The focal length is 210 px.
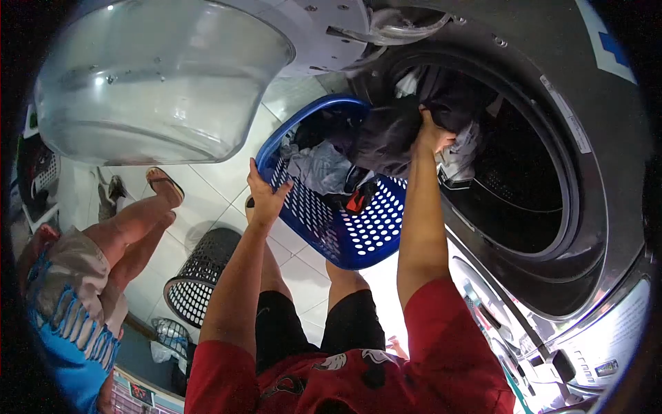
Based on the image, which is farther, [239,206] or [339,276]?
[239,206]

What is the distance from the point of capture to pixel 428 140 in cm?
34.0

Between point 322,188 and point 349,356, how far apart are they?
569 millimetres

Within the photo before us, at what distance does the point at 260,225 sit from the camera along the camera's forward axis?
356mm

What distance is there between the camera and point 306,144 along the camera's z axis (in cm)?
69.8

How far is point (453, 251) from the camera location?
0.841m

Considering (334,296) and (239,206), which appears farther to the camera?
(239,206)

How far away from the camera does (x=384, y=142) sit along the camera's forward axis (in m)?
0.420

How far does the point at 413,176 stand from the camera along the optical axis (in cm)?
34.2

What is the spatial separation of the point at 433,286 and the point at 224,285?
0.291 metres

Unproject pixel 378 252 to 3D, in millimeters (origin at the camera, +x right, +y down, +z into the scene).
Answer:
(131, 132, 620)

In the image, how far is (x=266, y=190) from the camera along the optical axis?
0.399 meters

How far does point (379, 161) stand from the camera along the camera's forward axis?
452mm

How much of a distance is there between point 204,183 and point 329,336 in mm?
784

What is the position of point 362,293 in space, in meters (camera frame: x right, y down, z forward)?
(0.078, 0.241, 0.561)

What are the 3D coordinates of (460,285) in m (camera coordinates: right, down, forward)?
(0.610, 0.373, 0.855)

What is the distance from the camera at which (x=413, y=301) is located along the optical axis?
0.801ft

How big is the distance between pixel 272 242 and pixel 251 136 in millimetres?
525

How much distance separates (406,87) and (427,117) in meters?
0.073

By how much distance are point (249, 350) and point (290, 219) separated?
1.098ft
